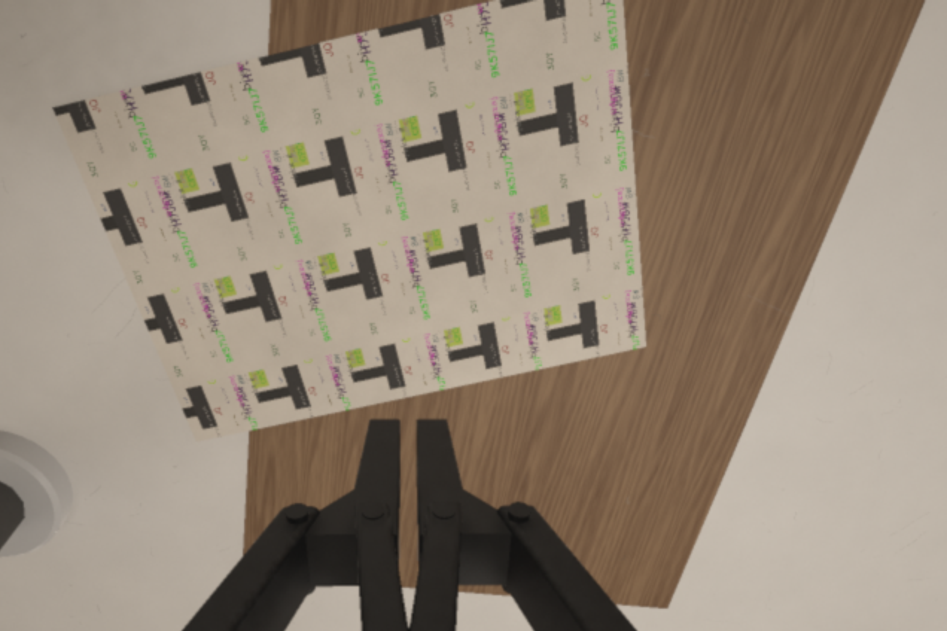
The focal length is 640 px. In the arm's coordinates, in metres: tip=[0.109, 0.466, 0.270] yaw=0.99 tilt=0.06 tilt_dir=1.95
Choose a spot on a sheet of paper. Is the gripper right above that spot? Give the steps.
Sheet of paper: at (377, 210)
Going straight down, the gripper lands at: (394, 229)
Gap right in the image ≈ -0.009 m
Gap up in the image ≈ 0.011 m
Image right, in the arm's axes = (cos(yaw), sin(yaw)) = (cos(0.99), sin(0.99)) = (0.549, 0.836)
Image up, in the arm's axes = (-sin(yaw), cos(yaw)) = (-0.836, 0.549)
Move = gap right * image right + gap up * image up = -0.009 * (0.549, 0.836) + 0.011 * (-0.836, 0.549) = (-0.014, -0.001) m
New position = tip + move = (0.109, 0.466) + (-0.014, -0.001) = (0.095, 0.465) m
Distance to move = sqrt((-0.014)^2 + (-0.001)^2) = 0.014 m
Lined up (within 0.02 m)? 0.014 < 0.02, so yes
